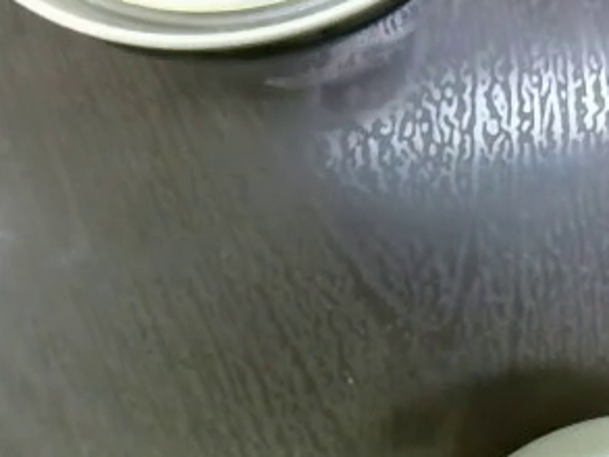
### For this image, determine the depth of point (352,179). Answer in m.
0.174

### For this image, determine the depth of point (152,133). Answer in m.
0.175

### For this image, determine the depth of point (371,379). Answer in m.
0.182

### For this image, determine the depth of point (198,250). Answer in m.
0.179

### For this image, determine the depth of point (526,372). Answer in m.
0.180

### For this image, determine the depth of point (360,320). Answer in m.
0.180

